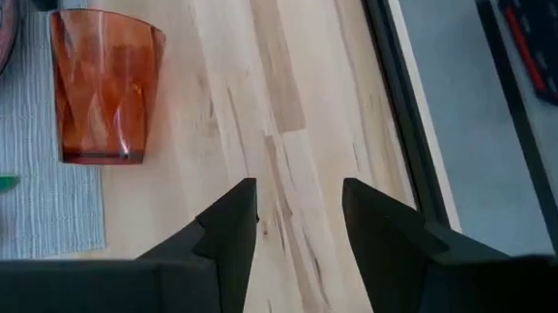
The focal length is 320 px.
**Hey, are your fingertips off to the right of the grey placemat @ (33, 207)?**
yes

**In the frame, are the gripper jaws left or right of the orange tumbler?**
right

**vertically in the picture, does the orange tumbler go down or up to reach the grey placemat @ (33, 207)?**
down

